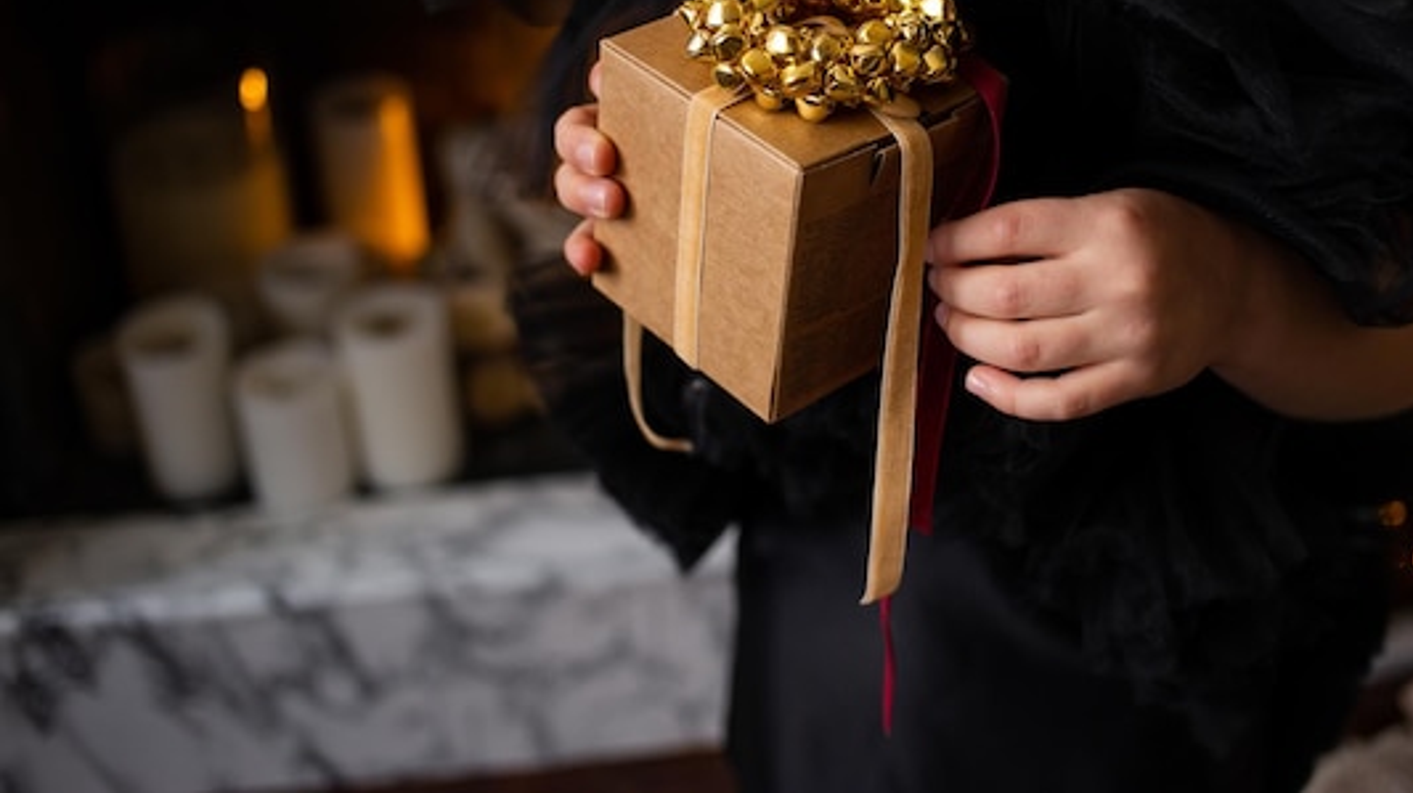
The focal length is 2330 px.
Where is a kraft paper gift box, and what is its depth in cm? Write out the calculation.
Position in the image: (764, 218)
Edge pixels: (600, 118), (886, 298)
Span in the image = √((886 − 600)² + (298 − 118)²) = 338 px
Physical span ≈ 10.9 cm
Depth = focal length × physical span / span in the image = 2330 × 10.9 / 338 = 75.1 cm
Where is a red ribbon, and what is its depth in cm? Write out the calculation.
Position in the image: (939, 359)
Edge pixels: (886, 730), (992, 67)
Span in the image = √((992 − 886)² + (730 − 67)²) = 671 px
Physical span ≈ 23.5 cm
Depth = focal length × physical span / span in the image = 2330 × 23.5 / 671 = 81.6 cm
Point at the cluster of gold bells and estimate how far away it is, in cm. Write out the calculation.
Position in the image: (825, 27)
Edge pixels: (679, 14), (966, 35)
Span in the image = √((966 − 679)² + (35 − 14)²) = 288 px
Physical span ≈ 9.0 cm
Depth = focal length × physical span / span in the image = 2330 × 9.0 / 288 = 72.8 cm
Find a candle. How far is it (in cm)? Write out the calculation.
Position in the image: (200, 205)
Edge pixels: (184, 107), (239, 335)
Span in the image = √((239 − 184)² + (335 − 107)²) = 235 px
Physical span ≈ 15.4 cm
Depth = focal length × physical span / span in the image = 2330 × 15.4 / 235 = 152.7 cm
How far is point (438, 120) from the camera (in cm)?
161.0
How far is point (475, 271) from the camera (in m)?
1.557
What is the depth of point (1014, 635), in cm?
91.4
